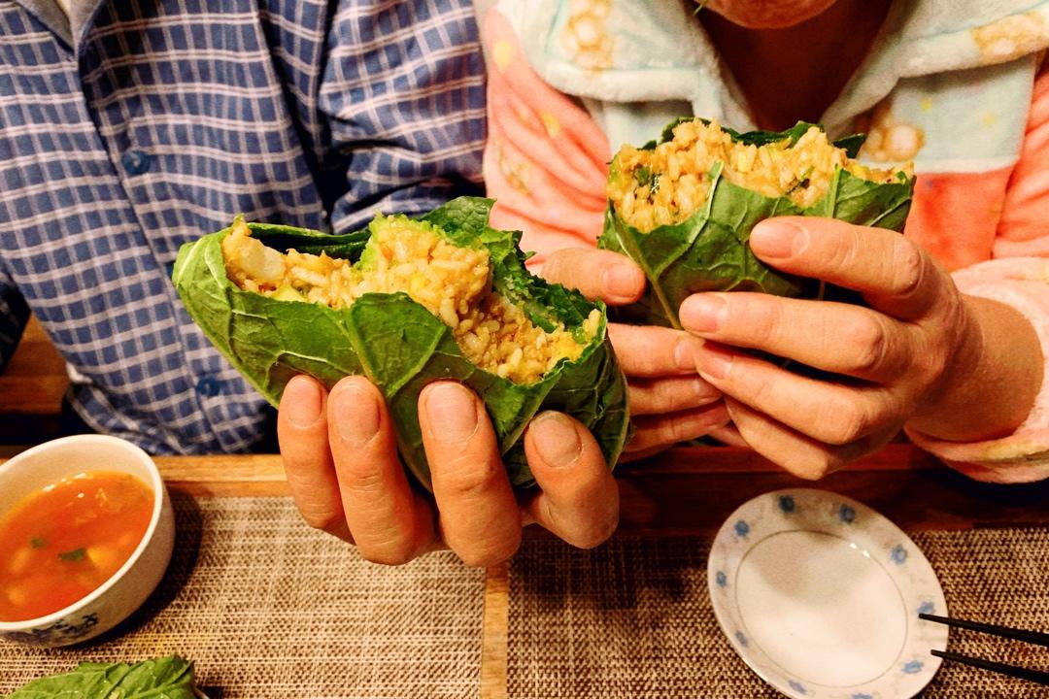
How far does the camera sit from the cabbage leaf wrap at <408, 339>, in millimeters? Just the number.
229
